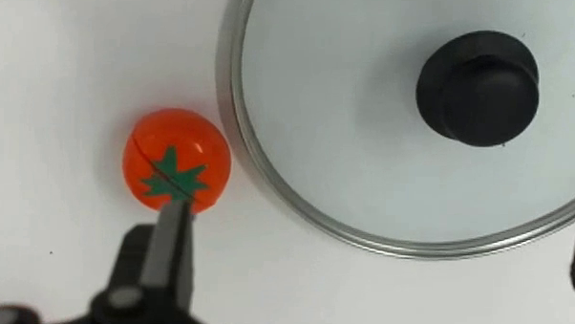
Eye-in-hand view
### How broad is the round black knob?
5.9 cm

### i need the depth for the red-orange tomato seen at (178,154)
36.6 cm

